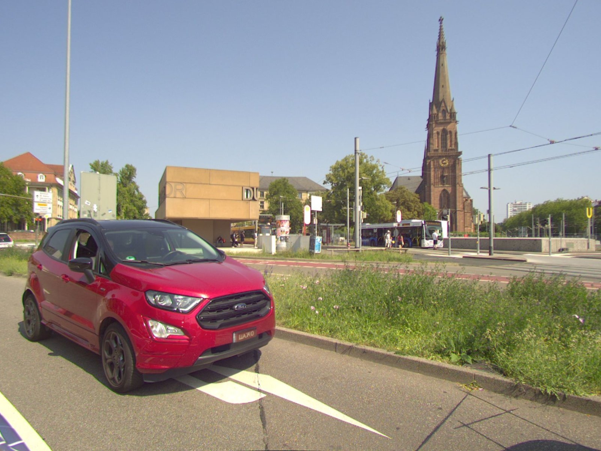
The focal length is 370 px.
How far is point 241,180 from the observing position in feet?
122

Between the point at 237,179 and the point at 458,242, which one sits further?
the point at 458,242

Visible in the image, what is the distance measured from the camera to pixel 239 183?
122 ft

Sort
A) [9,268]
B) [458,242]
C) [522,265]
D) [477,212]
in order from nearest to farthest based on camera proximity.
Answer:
[9,268]
[522,265]
[477,212]
[458,242]

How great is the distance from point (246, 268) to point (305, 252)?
681 inches

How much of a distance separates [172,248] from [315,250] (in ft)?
49.9

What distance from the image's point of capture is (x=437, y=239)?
117 ft

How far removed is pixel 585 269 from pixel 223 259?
1936 cm

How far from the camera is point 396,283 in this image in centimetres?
612

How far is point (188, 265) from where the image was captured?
385 centimetres

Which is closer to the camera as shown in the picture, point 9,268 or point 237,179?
point 9,268

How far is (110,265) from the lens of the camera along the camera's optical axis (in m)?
3.54

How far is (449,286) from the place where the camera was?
657cm

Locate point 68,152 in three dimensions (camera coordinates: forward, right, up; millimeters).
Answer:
(13304, -8518, 2593)

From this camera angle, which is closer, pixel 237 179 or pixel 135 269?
pixel 135 269

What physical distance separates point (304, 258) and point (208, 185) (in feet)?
62.3

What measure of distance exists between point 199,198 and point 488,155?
24650 mm

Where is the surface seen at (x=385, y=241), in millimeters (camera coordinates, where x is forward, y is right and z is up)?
(37013, 8264, -1489)

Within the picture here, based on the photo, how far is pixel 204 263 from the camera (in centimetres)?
410

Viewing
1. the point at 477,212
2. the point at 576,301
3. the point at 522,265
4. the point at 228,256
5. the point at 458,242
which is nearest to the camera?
the point at 228,256

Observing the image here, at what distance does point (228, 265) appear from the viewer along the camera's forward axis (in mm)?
4119

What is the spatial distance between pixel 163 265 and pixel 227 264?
27.1 inches

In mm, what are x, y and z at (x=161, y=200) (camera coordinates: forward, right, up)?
(40178, -15266, 2636)
